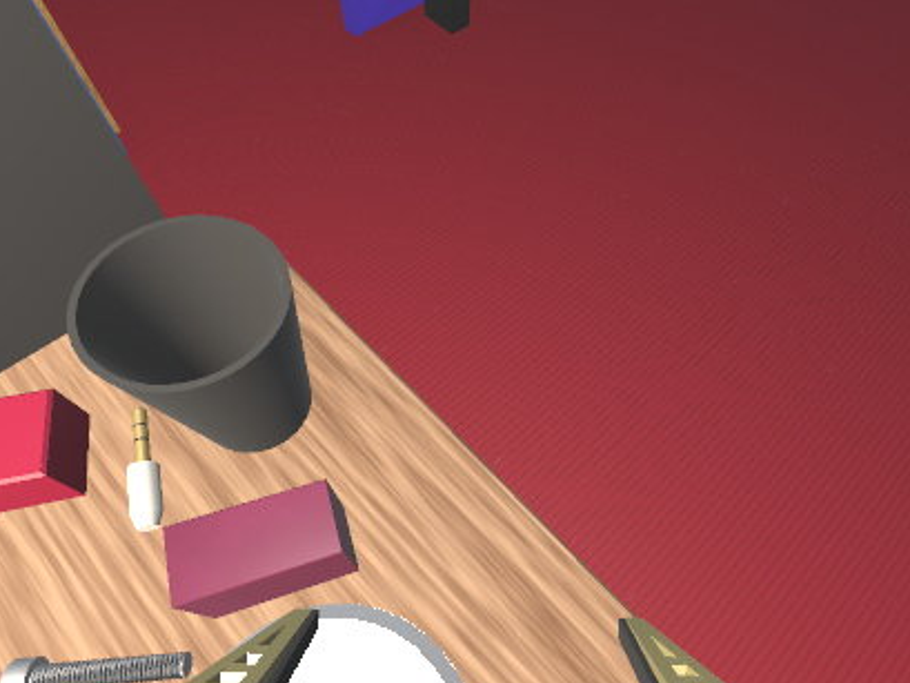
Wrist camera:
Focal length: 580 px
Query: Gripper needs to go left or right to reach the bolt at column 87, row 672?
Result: left
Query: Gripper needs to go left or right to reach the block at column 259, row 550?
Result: left
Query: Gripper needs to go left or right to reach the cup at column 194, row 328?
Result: left
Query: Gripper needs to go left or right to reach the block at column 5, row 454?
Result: left
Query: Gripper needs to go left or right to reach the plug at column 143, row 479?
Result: left
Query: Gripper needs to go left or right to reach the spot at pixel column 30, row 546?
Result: left
